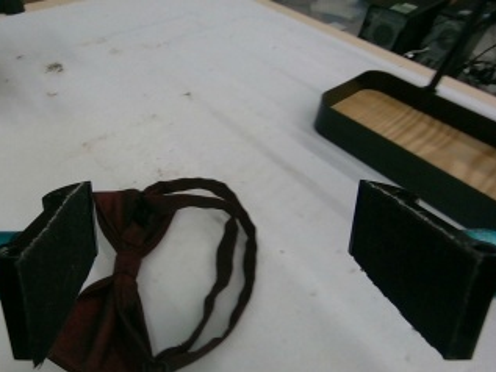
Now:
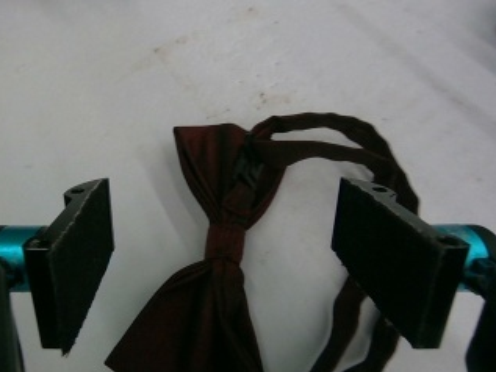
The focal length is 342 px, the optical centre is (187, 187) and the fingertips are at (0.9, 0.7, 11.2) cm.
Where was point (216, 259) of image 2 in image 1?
[117, 273]
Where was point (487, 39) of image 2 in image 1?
[306, 131]
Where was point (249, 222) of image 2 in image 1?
[144, 252]
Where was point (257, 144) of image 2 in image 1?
[145, 198]
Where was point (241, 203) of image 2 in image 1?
[136, 237]
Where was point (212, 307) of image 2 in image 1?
[113, 304]
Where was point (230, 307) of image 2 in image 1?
[126, 304]
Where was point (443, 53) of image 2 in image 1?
[280, 140]
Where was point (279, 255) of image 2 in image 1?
[168, 276]
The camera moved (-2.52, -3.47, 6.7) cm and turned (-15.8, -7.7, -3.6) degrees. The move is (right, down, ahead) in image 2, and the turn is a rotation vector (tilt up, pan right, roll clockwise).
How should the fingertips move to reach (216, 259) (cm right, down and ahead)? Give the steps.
Match in image 1: (117, 273)
Lens distortion: small
Corrected for the turn = (117, 273) rotated by (15.8, 7.7, 3.6) degrees = (163, 173)
Parallax in y = 173 − 259 = -86 px
Pixels from centre = 173 − 187 = -14 px
Depth = (focal length × move down − pixels from centre × move ahead) / parallax = (342 × (-3.47) − (-14) × 6.7) / (-86) = (-1186.74 − (-93.8)) / (-86) = -1092.94 / (-86) = 12.7 cm
Right of the camera = (x − centre x) × depth / focal length = (216 − 187) × 12.7 / 342 = 1.1 cm
Down from the camera = (y − centre y) × depth / focal length = (259 − 187) × 12.7 / 342 = 2.7 cm
From the fingertips = (right, down, depth) − fingertips = (1.1, 2.7, 12.7) − (0.9, 0.7, 11.2) = (0.2, 2.0, 1.5) cm
Is that point where the fingertips would close? no
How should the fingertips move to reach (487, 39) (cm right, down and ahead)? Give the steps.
Match in image 1: (306, 131)
Lens distortion: small
Corrected for the turn = (306, 131) rotated by (15.8, 7.7, 3.6) degrees = (382, 30)
Parallax in x = 382 − 487 = -105 px
Pixels from centre = 382 − 187 = 195 px
Depth = (focal length × move right − pixels from centre × move ahead) / parallax = (342 × (-2.52) − 195 × 6.7) / (-105) = (-861.84 − 1306.5) / (-105) = -2168.34 / (-105) = 20.7 cm
Right of the camera = (x − centre x) × depth / focal length = (487 − 187) × 20.7 / 342 = 18.2 cm
Down from the camera = (y − centre y) × depth / focal length = (39 − 187) × 20.7 / 342 = -9.0 cm
From the fingertips = (right, down, depth) − fingertips = (18.2, -9.0, 20.7) − (0.9, 0.7, 11.2) = (17.3, -9.7, 9.5) cm
Is that point where the fingertips would close? no
